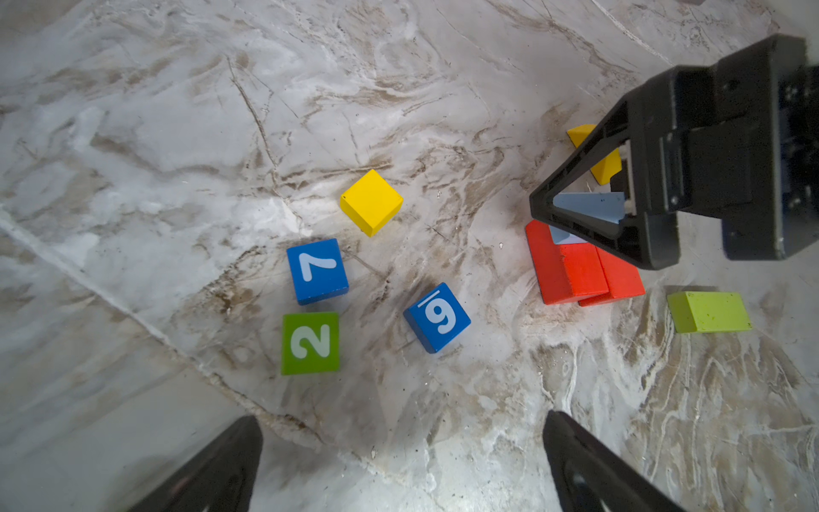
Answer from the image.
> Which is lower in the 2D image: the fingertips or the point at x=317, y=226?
the fingertips
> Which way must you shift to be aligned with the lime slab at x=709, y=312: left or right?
right
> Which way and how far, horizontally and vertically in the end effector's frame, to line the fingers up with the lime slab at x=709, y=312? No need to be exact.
right 24 centimetres, down 4 centimetres
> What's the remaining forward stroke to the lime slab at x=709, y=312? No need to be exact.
13 centimetres
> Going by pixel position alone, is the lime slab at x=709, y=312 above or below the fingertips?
above
